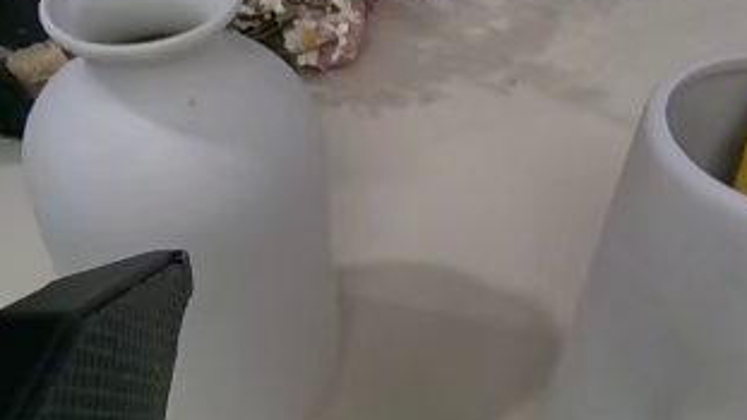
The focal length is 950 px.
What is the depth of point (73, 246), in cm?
22.8
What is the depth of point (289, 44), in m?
0.399
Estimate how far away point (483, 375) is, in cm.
30.2
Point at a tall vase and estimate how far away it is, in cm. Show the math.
Position in the image: (176, 135)
Edges: (40, 218), (324, 187)
Size in pixels = sqrt((324 - 40)**2 + (218 - 187)**2) = 286 px
Actual size ~ 6.9 cm
Distance from the camera = focal length * actual size / size in pixels = 950 * 6.9 / 286 = 22.9 cm
